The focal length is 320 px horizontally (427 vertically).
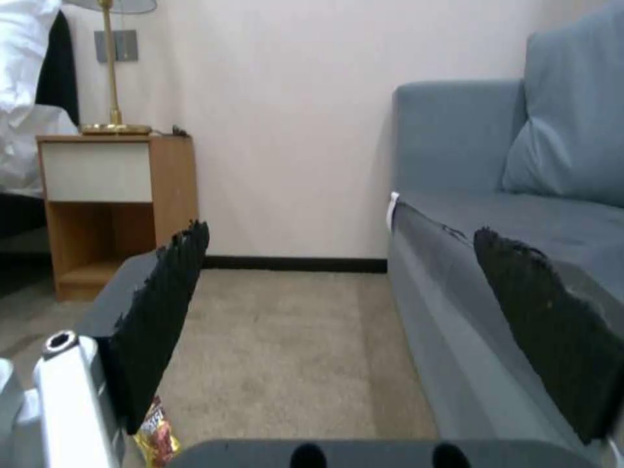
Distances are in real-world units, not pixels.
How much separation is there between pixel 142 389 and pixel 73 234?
1371mm

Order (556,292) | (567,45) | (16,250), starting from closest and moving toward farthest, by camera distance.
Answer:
(556,292) < (567,45) < (16,250)

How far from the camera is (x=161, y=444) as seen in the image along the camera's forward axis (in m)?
0.589

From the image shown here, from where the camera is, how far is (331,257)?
4.530 ft

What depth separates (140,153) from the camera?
3.373 ft

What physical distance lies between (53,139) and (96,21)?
513 millimetres

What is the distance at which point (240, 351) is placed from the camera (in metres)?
0.883

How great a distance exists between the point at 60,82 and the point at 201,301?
923mm

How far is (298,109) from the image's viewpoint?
1304 mm

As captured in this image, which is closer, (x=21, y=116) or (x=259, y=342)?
(x=259, y=342)

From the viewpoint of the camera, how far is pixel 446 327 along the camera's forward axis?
49.1 centimetres

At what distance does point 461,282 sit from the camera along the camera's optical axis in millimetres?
457

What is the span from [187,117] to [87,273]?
0.592 metres

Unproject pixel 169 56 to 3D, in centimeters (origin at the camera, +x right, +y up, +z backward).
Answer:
(-59.9, 55.8, -131.4)

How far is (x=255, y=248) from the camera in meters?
1.397

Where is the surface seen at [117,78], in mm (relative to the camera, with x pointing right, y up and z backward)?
(-831, 500, -1341)

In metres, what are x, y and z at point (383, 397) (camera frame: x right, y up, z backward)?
(0.162, -0.281, -0.732)

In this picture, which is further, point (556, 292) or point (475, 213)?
point (475, 213)

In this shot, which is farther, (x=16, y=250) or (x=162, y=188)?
(x=16, y=250)

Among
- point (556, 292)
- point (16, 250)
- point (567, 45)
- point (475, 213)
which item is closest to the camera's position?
point (556, 292)

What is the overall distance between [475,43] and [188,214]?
1235 mm

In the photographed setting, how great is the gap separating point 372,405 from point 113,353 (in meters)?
0.713

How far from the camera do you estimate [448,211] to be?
697 mm
